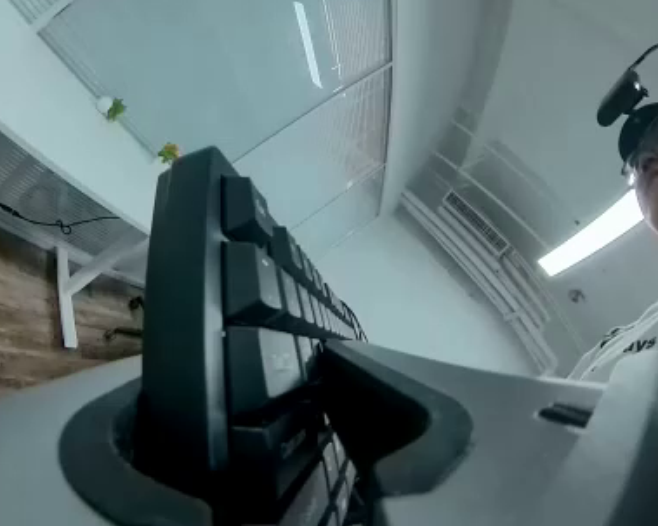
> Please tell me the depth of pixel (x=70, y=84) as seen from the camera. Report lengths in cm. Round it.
21cm
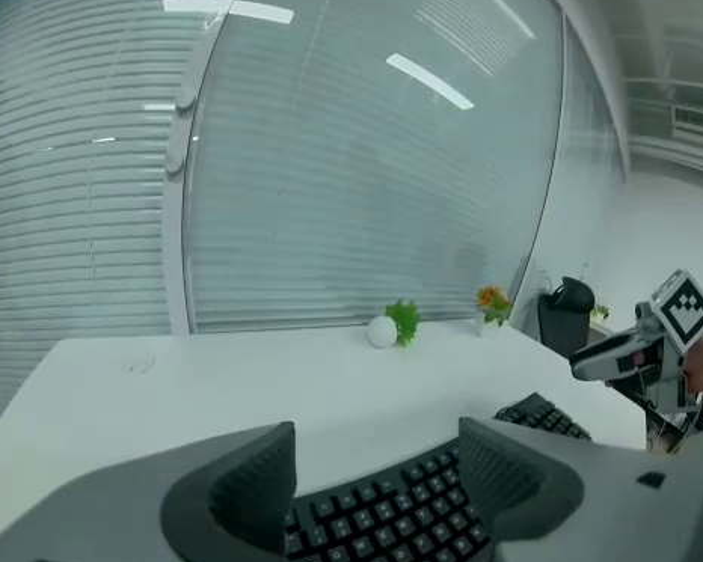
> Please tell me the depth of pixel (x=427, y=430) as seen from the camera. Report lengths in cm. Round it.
26cm
